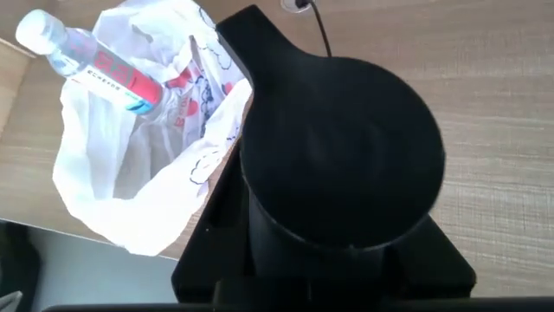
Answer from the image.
To grasp the bottle at (x=83, y=61), what opening width is needed? In millimeters, please.
Answer: 50 mm
I need to know which is nearer the camera, the bag at (x=135, y=165) or the bottle at (x=83, y=61).
Answer: The bottle
What's the length of the vector from the bottle at (x=83, y=61) to the bag at (x=135, y=165)? In millimeters, please.
Answer: 177 mm
